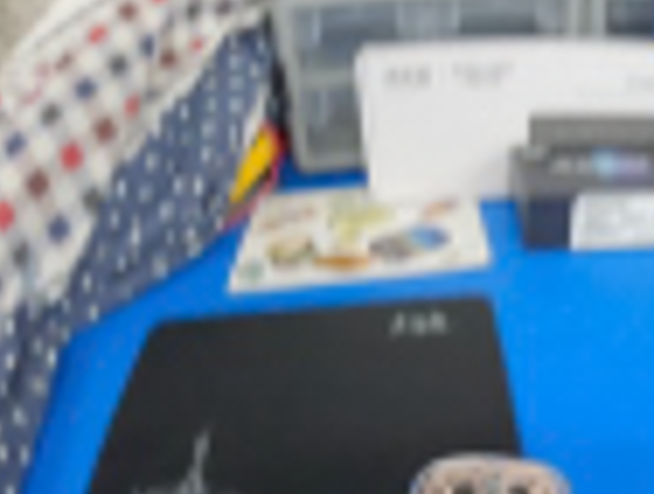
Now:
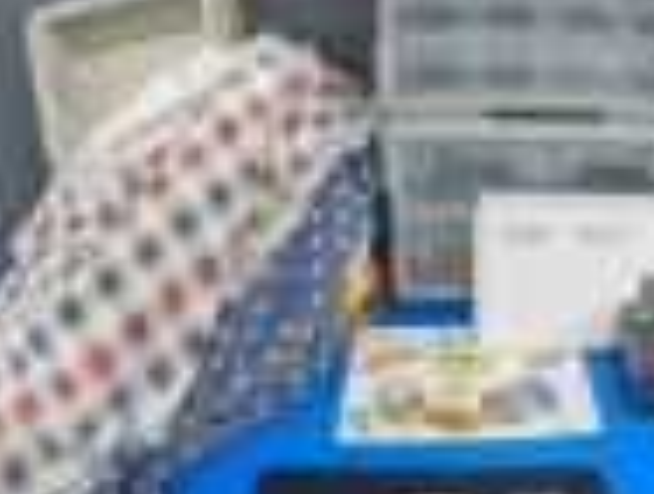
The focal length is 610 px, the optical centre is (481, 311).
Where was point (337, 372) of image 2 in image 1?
[235, 233]
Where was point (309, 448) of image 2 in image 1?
[201, 300]
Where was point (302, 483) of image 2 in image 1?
[190, 330]
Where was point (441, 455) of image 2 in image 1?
[327, 293]
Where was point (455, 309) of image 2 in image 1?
[354, 174]
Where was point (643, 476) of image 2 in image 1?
[534, 301]
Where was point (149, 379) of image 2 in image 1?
[48, 234]
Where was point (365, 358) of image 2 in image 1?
[263, 220]
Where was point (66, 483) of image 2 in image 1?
out of view
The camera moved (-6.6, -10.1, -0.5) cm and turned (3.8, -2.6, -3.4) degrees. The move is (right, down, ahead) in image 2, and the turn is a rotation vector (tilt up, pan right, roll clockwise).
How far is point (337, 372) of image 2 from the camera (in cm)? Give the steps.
In image 1: (235, 233)
Lens distortion: too large to triangulate
Estimated depth ≈ 54.4 cm
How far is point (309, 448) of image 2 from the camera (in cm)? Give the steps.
In image 1: (201, 300)
Lens distortion: too large to triangulate
Estimated depth ≈ 46.6 cm
